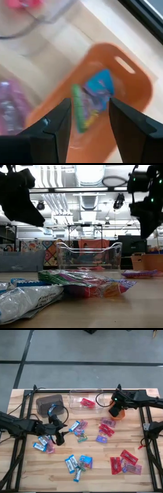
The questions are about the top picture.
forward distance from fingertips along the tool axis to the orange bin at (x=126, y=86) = 11.9 cm
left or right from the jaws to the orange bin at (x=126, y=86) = right
